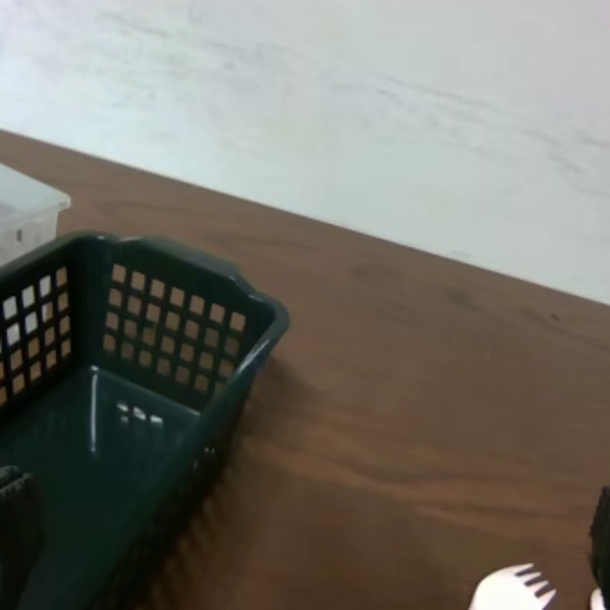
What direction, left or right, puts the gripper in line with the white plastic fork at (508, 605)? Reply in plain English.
Right, no doubt.
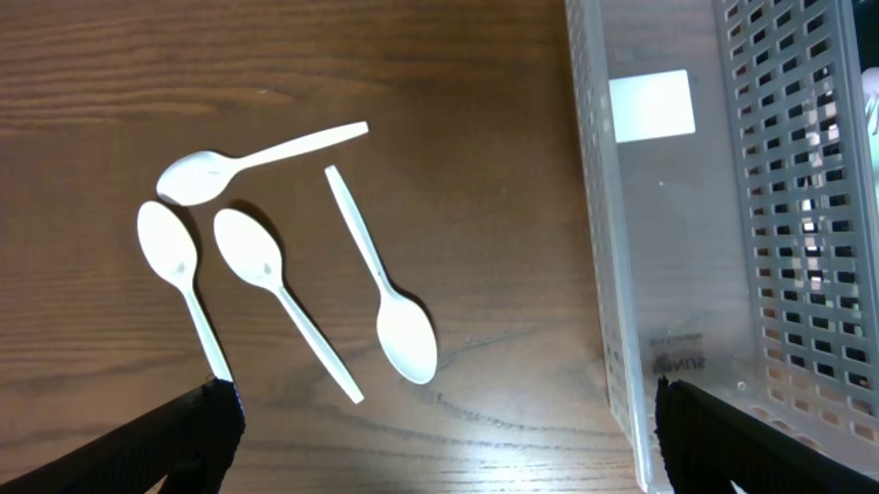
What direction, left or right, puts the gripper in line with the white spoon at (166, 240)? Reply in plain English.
Left, no doubt.
